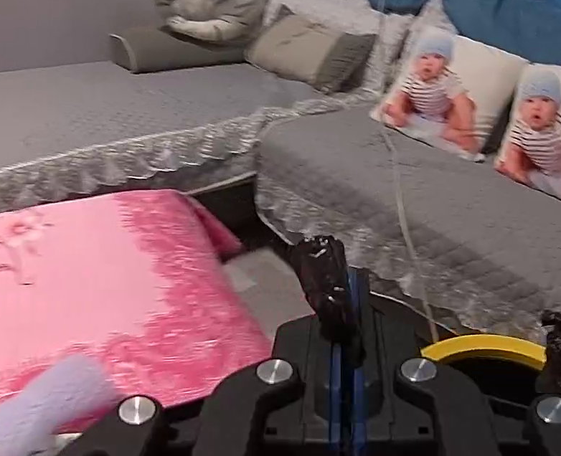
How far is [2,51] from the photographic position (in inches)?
58.23

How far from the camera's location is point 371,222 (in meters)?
1.003

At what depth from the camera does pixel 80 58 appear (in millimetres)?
1727

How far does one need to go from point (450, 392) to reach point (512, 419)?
0.015m

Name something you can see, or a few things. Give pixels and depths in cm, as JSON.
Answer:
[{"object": "bin", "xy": [489, 346], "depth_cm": 45.2}, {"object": "twisted black bag strip", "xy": [328, 278], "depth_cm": 9.6}]

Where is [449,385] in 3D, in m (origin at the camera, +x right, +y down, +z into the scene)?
(0.031, 0.031, 0.077)

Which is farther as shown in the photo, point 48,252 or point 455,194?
point 455,194

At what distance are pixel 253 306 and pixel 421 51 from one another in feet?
3.197

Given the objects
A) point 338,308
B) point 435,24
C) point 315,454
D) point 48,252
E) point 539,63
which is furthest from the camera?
point 435,24

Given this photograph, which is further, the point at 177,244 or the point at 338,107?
the point at 338,107

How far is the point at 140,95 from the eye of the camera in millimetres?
1407

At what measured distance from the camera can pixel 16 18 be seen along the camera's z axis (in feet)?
4.738

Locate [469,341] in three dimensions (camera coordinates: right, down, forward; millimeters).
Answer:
(208, 134, 456)

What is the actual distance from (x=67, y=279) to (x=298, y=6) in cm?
177.0

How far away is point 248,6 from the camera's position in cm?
185.8

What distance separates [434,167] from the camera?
1.100m

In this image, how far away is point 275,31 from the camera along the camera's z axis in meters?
1.815

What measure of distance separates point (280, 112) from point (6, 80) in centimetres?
111.9
